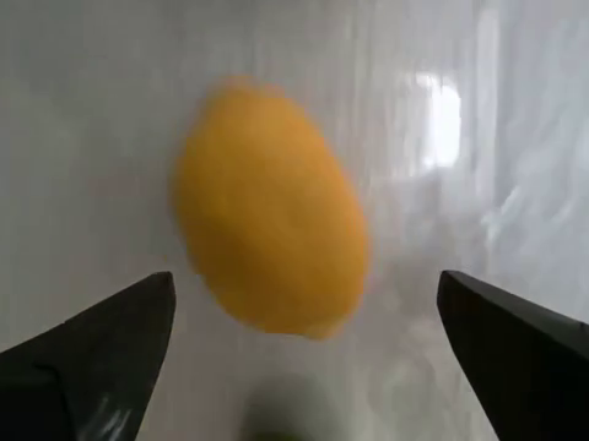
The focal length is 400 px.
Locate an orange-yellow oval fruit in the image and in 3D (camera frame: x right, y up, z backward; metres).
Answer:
[271,210], at (-0.009, 0.004, -0.155)

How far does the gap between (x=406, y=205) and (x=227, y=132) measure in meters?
0.07

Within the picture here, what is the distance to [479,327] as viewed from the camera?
0.297ft

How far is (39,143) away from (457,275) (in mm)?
164

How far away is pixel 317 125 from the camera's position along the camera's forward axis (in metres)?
0.15

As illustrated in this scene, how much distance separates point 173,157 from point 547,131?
0.14m

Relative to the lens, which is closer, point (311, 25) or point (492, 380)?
point (492, 380)

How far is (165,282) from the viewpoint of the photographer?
97 millimetres

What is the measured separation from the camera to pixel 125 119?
0.511 feet

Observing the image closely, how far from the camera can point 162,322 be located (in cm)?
9.4

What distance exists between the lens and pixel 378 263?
155 millimetres

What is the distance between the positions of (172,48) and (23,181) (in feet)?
0.28

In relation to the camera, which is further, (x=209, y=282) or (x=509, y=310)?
(x=209, y=282)

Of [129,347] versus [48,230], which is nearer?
[129,347]

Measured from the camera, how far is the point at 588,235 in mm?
151

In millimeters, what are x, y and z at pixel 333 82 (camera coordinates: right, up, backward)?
(14, 52, -152)

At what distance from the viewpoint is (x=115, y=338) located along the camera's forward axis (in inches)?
2.82

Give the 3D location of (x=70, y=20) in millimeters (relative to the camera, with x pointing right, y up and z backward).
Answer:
(-92, 82, -154)
